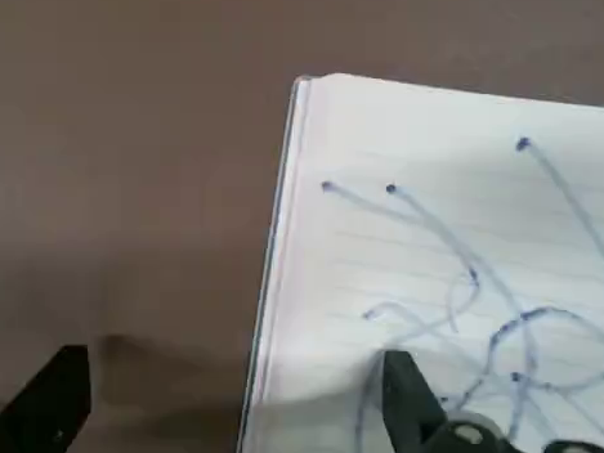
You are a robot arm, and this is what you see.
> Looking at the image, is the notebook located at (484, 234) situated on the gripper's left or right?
right
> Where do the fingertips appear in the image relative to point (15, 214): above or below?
below
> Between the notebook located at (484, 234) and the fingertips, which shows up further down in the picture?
the fingertips
